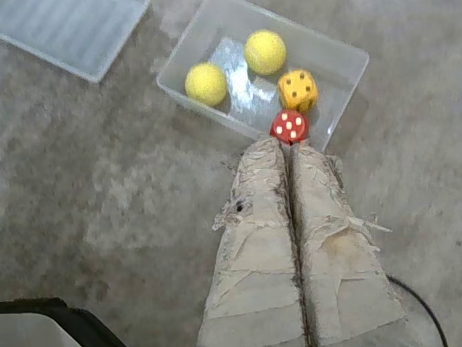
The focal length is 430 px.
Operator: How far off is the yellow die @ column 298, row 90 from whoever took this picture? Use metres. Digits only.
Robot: 0.635
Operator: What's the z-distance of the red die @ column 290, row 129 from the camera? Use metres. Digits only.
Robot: 0.620
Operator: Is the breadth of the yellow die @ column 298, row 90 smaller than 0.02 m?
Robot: No
